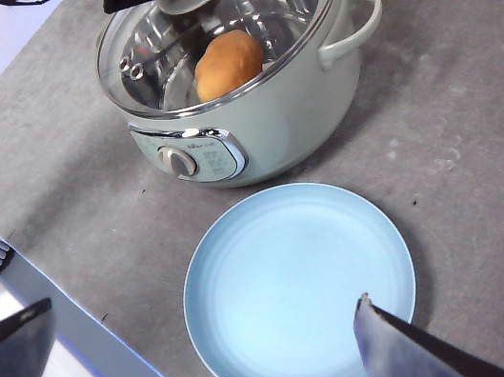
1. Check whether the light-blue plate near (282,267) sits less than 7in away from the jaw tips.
no
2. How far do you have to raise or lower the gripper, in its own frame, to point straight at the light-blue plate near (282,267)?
down: 4.3in
